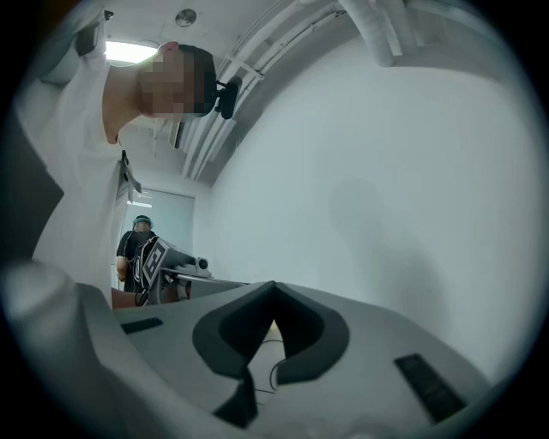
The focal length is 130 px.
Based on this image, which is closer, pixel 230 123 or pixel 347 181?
pixel 347 181

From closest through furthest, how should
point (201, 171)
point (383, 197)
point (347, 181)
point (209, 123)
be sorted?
point (383, 197) → point (347, 181) → point (209, 123) → point (201, 171)

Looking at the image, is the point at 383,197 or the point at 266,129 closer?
the point at 383,197

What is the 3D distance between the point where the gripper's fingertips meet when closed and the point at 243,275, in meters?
1.099

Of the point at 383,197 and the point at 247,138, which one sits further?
the point at 247,138

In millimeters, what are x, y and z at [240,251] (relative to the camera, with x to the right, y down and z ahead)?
(-325, 316, 1138)

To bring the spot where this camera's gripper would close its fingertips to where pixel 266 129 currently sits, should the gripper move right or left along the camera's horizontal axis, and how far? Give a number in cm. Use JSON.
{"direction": "left", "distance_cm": 8.6}

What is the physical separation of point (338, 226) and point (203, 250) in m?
1.976

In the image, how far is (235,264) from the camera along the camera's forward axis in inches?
46.66

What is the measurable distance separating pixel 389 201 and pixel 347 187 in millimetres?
183

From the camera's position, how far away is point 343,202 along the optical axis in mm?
533

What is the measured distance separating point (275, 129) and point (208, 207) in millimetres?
1743

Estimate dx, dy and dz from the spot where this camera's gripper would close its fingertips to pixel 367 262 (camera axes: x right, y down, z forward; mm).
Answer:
(363, 125, 321)

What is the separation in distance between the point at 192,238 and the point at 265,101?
2165mm

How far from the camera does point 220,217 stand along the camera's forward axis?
164.7cm

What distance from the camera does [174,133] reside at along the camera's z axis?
4.366ft

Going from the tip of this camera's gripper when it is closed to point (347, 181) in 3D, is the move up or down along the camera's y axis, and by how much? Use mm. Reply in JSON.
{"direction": "up", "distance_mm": 214}

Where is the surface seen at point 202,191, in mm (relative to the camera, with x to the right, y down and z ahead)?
(-1333, -465, 2148)

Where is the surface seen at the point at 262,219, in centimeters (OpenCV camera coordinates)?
(-10.4, 2.1, 94.9)

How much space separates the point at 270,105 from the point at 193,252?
218.9 centimetres

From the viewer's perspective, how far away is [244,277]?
1.035m

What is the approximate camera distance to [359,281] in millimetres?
434

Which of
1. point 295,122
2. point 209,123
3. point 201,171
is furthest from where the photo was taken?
point 201,171

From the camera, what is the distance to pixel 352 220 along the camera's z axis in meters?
0.494

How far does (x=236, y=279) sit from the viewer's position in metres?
1.146

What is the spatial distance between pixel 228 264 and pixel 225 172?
4.207 ft

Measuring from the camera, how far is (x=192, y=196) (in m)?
2.007
